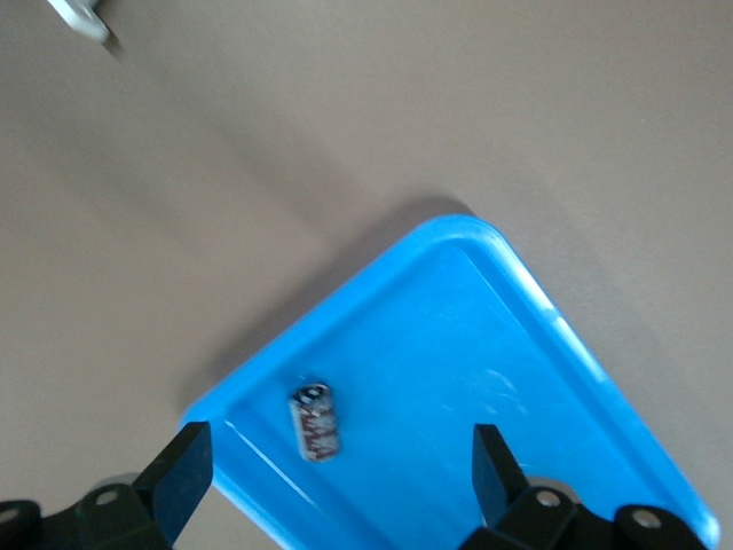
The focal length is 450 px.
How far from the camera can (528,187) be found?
277 millimetres

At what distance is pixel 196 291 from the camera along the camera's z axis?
30.4cm

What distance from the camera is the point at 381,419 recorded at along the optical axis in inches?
12.86

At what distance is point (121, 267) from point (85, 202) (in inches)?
1.87

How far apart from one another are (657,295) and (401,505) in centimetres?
24.4

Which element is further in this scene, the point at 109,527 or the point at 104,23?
the point at 104,23

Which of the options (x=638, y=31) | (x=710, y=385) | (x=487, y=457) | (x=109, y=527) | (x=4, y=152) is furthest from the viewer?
(x=710, y=385)

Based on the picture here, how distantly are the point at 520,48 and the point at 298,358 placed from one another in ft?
0.789

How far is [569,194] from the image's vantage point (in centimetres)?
27.7

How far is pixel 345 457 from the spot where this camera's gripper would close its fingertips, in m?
0.188

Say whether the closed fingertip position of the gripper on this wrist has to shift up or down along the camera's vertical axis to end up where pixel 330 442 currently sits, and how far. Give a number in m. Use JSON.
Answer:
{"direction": "down", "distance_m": 0.050}

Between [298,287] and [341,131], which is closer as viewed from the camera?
[341,131]

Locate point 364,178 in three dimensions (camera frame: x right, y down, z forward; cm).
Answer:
(-0.3, -6.4, 27.8)

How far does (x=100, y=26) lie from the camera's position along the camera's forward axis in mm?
249

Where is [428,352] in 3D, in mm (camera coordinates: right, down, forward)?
(41, 50, 309)

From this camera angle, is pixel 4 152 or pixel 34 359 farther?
pixel 34 359

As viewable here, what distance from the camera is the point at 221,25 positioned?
25.5cm

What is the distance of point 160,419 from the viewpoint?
1.099 feet

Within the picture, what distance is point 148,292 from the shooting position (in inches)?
12.01

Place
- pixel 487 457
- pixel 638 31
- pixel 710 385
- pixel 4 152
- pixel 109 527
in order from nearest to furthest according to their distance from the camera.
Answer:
pixel 109 527 < pixel 487 457 < pixel 638 31 < pixel 4 152 < pixel 710 385

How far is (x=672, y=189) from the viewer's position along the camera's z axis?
275 millimetres

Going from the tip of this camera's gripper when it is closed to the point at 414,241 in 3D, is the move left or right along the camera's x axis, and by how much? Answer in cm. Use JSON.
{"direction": "right", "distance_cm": 3.6}

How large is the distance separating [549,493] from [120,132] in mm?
297

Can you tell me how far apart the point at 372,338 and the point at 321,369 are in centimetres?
4.4

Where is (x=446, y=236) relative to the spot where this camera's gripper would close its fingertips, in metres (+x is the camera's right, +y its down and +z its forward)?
(0.054, -0.087, 0.090)

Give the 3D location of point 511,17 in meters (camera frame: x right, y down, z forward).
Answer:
(0.080, -0.149, 0.250)

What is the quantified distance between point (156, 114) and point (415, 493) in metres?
0.325
